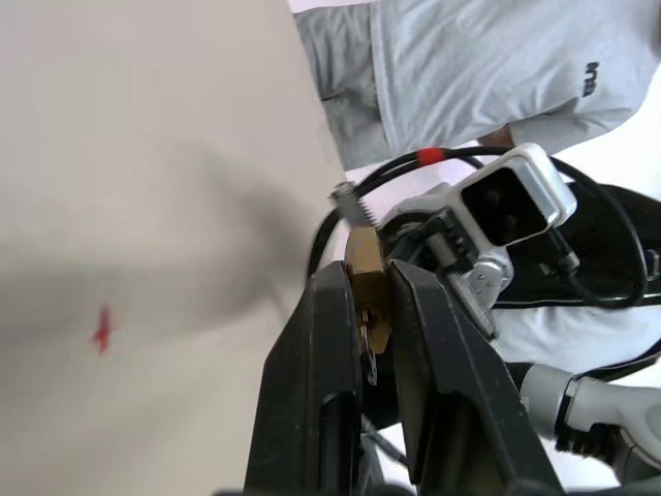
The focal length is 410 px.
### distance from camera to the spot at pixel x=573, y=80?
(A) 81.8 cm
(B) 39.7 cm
A

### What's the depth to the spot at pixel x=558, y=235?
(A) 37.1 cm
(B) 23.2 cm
B

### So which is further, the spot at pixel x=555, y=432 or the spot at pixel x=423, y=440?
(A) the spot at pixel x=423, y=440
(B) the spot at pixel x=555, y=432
B

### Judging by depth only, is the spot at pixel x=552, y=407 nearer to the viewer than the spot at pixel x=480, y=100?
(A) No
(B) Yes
B

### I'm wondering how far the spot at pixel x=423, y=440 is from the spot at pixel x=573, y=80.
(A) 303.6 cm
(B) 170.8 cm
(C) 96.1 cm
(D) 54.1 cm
C

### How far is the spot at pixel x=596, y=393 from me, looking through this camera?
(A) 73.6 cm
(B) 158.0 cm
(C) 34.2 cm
C

